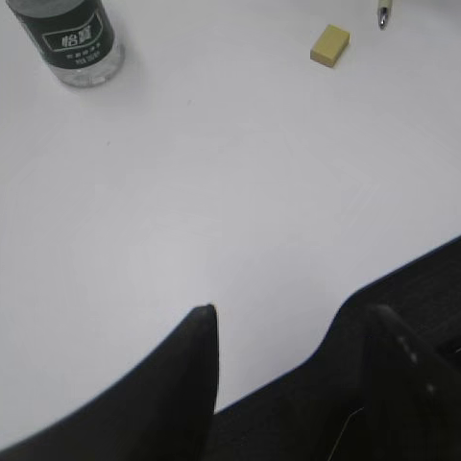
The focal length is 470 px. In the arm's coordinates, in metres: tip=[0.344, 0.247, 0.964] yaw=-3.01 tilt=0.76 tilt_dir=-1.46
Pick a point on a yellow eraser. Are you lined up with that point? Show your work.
Yellow eraser: at (333, 40)
Spot straight below the gripper: (279, 385)
Gap right in the picture ~ 0.043 m
Gap up in the picture ~ 0.265 m
Picture right, in the arm's axes = (cos(yaw), sin(yaw)) = (cos(-3.01), sin(-3.01)) = (-0.991, -0.131)
Picture up, in the arm's axes = (-sin(yaw), cos(yaw)) = (0.131, -0.991)
Move = gap right * picture right + gap up * picture up = 0.043 * (-0.991, -0.131) + 0.265 * (0.131, -0.991) = (-0.008, -0.268) m
Target = tip + move = (0.344, 0.247) + (-0.008, -0.268) = (0.336, -0.021) m
Distance to move = sqrt((-0.008)**2 + (-0.268)**2) = 0.268 m
Lined up (within 0.02 m)? 0.268 >= 0.02, so no
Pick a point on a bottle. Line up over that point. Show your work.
Bottle: at (71, 33)
Spot straight below the gripper: (279, 385)
Gap right in the picture ~ -0.142 m
Gap up in the picture ~ 0.222 m
Picture right, in the arm's axes = (cos(yaw), sin(yaw)) = (cos(-3.01), sin(-3.01)) = (-0.991, -0.131)
Picture up, in the arm's axes = (-sin(yaw), cos(yaw)) = (0.131, -0.991)
Move = gap right * picture right + gap up * picture up = -0.142 * (-0.991, -0.131) + 0.222 * (0.131, -0.991) = (0.170, -0.201) m
Target = tip + move = (0.344, 0.247) + (0.170, -0.201) = (0.514, 0.046) m
Distance to move = sqrt(0.170**2 + (-0.201)**2) = 0.263 m
Lined up before the move (within 0.02 m)? 0.263 >= 0.02, so no
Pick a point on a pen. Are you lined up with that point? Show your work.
Pen: at (382, 21)
Spot straight below the gripper: (279, 385)
Gap right in the picture ~ 0.087 m
Gap up in the picture ~ 0.295 m
Picture right, in the arm's axes = (cos(yaw), sin(yaw)) = (cos(-3.01), sin(-3.01)) = (-0.991, -0.131)
Picture up, in the arm's axes = (-sin(yaw), cos(yaw)) = (0.131, -0.991)
Move = gap right * picture right + gap up * picture up = 0.087 * (-0.991, -0.131) + 0.295 * (0.131, -0.991) = (-0.048, -0.304) m
Target = tip + move = (0.344, 0.247) + (-0.048, -0.304) = (0.296, -0.057) m
Distance to move = sqrt((-0.048)**2 + (-0.304)**2) = 0.308 m
Lined up (within 0.02 m)? 0.308 >= 0.02, so no
